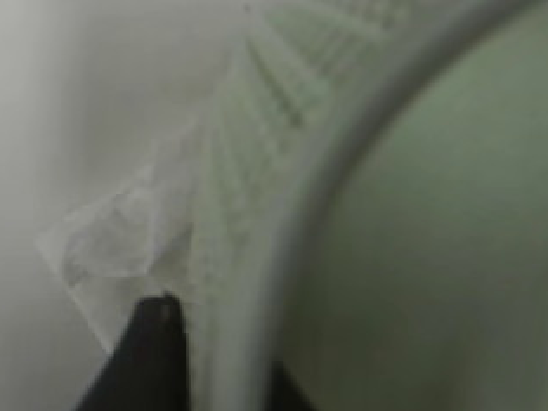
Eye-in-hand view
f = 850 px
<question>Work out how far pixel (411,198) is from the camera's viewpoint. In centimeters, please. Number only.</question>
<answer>16.1</answer>
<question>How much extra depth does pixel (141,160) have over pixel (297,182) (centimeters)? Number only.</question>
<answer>2.7</answer>
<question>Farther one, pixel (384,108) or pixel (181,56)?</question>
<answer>pixel (181,56)</answer>
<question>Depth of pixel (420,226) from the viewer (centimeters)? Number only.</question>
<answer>16.2</answer>
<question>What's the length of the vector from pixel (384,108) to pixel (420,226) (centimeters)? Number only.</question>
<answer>2.3</answer>
